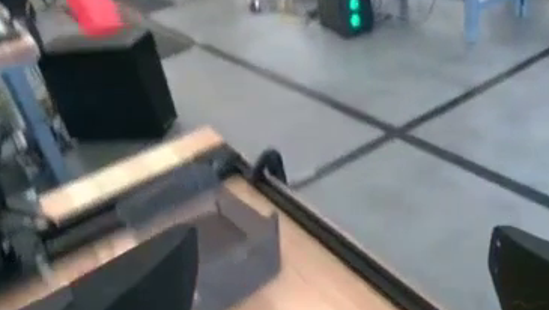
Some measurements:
Work out how far the point at (x=212, y=42) is from the camera's viewpoint. No need to be exact. Tell me briefly. I'd say 13 feet.
Work out how far the point at (x=215, y=121) is from the camera's viewpoint. No need to be exact. Tell me briefly. I'd say 9 feet.
Work out how far the point at (x=415, y=35) is from the camera's viewpoint. No need to be exact. Tell me briefly. I'd say 11 feet.
Work out how far the point at (x=483, y=2) is from the camera's viewpoint. No need to be exact. Tell me briefly. I'd say 11 feet.
Work out how far the point at (x=181, y=50) is from the camera's viewpoint. No need to be exact. Tell me briefly. I'd say 13 feet.
